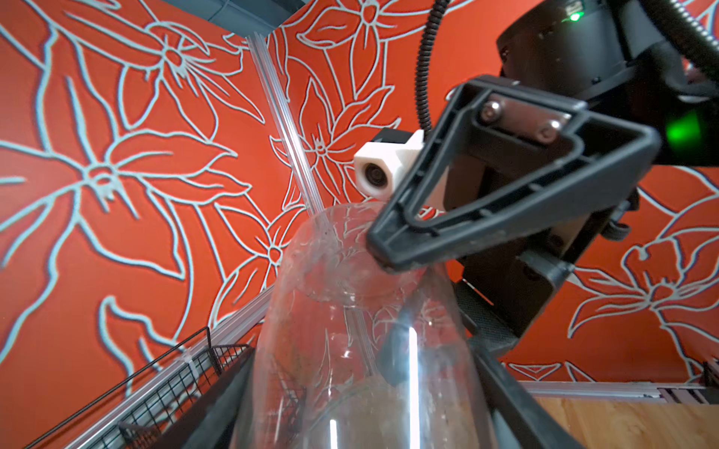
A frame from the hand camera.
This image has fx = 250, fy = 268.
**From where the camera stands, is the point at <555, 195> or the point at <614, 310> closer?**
the point at <555, 195>

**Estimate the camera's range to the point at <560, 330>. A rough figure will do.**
57 cm

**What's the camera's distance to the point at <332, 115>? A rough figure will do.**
64 cm

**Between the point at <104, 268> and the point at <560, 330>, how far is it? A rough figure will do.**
83 cm

